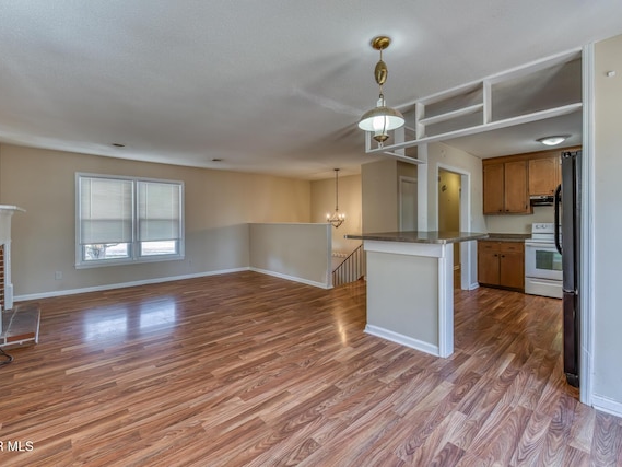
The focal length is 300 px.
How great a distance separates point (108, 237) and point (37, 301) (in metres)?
1.41

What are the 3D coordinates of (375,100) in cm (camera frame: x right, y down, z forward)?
(65, -133, 297)

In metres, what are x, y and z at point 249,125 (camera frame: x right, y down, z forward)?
(-0.75, -1.36, 3.82)

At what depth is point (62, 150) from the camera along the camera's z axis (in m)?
5.26

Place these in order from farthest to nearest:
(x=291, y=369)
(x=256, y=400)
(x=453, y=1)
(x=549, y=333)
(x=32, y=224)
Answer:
1. (x=32, y=224)
2. (x=549, y=333)
3. (x=291, y=369)
4. (x=256, y=400)
5. (x=453, y=1)

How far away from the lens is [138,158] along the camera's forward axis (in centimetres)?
585

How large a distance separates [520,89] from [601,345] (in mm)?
2217

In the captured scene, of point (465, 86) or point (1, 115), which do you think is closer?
point (465, 86)

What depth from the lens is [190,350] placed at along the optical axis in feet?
10.0

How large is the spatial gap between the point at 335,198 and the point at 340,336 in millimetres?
5482

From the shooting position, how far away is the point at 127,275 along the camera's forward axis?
19.8ft

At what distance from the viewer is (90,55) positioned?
7.36 ft

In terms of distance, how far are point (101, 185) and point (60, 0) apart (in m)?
4.76

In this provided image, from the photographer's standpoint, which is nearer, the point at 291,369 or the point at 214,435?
the point at 214,435

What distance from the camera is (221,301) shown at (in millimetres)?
4869

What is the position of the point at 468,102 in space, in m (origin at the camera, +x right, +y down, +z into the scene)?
(1.58, -1.31, 2.93)

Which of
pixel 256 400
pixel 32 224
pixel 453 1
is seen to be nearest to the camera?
pixel 453 1

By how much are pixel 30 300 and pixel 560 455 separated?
6.78m

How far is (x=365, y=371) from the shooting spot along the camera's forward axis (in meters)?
2.53

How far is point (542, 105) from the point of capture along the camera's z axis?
9.91 ft

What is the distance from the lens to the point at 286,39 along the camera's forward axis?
2009mm

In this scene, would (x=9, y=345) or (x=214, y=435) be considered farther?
(x=9, y=345)

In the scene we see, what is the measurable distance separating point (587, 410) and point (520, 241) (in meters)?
3.54
